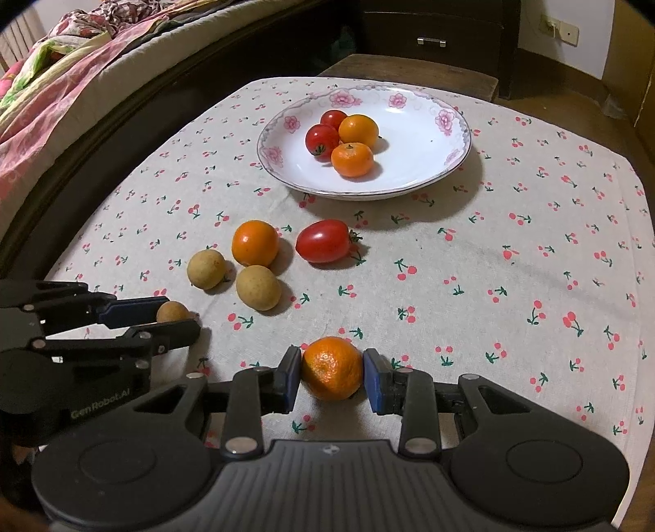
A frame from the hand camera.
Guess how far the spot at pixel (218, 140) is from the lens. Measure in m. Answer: 0.330
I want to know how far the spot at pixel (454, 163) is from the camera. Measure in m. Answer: 0.197
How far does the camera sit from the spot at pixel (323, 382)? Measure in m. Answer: 0.132
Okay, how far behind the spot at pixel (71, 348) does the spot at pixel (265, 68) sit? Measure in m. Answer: 0.452
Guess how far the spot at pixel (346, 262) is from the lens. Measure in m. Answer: 0.211
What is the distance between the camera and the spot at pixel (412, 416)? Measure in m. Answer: 0.070
